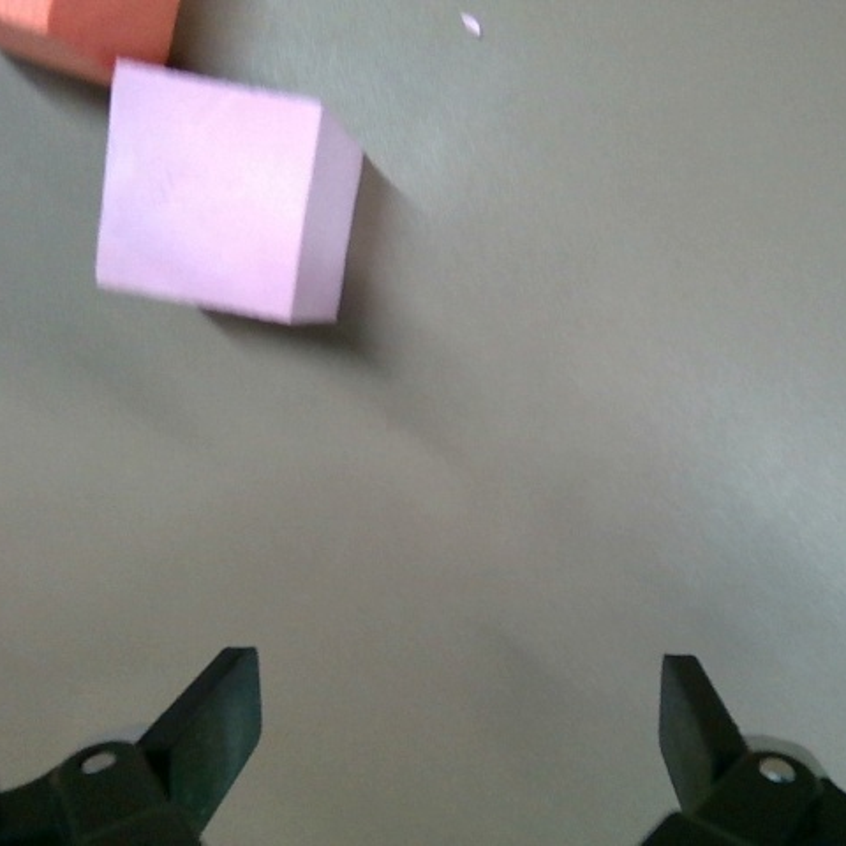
Numbering the items starting from the image's left edge, which gets number 1, the pink block at 230,192 or the red-orange block at 73,36? the red-orange block
Does a tool sliding straight from the red-orange block at 73,36 to the pink block at 230,192 move toward the image's left edge? no
Turn the image upside down: which of the pink block at 230,192 or the red-orange block at 73,36 would now appear higher? the pink block
